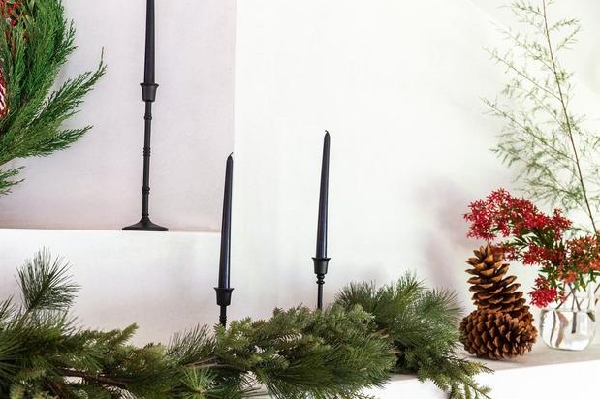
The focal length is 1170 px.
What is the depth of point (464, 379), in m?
2.029
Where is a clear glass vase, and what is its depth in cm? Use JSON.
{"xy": [570, 322], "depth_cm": 237.5}
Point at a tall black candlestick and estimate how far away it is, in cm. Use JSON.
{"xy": [322, 225], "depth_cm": 213.9}
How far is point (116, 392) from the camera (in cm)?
173.8
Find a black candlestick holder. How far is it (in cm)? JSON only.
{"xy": [147, 162], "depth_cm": 221.3}
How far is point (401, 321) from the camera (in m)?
2.075
